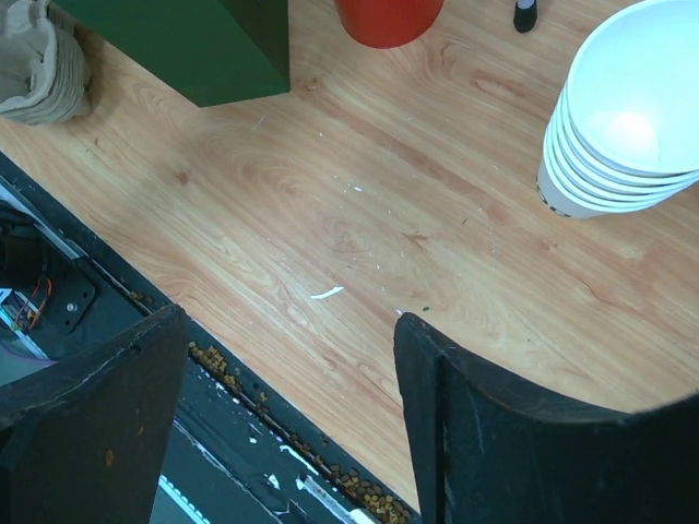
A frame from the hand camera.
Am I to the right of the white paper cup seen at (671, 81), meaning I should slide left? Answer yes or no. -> No.
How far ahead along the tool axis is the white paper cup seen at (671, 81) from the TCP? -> 13.0 cm.
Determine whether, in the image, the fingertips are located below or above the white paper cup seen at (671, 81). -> Below.
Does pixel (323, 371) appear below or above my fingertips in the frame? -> Below.
